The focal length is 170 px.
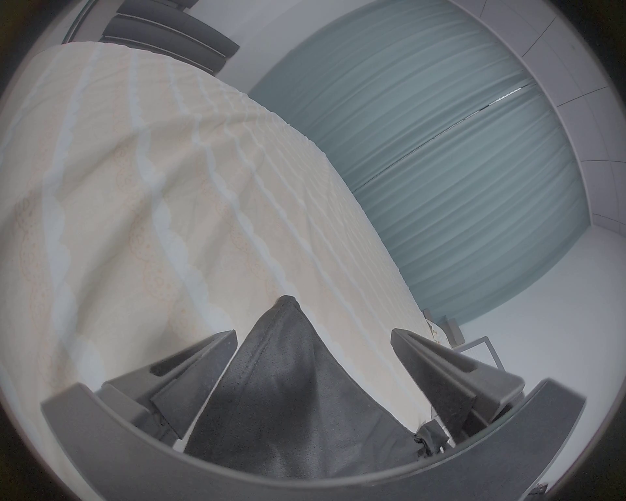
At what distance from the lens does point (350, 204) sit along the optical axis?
76.2cm

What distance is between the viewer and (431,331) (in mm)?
1052

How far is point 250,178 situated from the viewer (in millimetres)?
200

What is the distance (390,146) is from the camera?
3.757 feet

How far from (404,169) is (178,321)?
151.6 cm

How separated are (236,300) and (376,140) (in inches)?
59.94

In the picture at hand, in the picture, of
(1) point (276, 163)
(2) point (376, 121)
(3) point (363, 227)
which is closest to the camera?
(1) point (276, 163)

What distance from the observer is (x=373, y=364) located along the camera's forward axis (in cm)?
21.1

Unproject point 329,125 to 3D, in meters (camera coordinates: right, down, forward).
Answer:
(0.156, -1.085, 1.270)

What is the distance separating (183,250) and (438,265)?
1.671m

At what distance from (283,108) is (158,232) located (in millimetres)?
1885

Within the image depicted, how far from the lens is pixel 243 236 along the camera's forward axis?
0.478 feet

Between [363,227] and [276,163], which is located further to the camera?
[363,227]

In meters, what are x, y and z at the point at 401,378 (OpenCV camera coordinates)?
(0.178, 0.257, 0.262)

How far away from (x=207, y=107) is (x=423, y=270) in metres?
1.661

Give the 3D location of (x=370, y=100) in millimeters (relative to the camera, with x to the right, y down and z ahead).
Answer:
(490, -1247, 1080)

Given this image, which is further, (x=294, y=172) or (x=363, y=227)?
(x=363, y=227)

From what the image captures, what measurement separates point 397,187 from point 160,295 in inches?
58.56

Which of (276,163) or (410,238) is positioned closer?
(276,163)

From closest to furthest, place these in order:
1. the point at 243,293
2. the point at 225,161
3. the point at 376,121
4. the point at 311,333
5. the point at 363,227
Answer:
the point at 243,293, the point at 311,333, the point at 225,161, the point at 363,227, the point at 376,121

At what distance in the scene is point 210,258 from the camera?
110 mm

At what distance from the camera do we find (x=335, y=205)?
0.479 metres

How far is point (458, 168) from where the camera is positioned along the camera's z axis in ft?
3.246
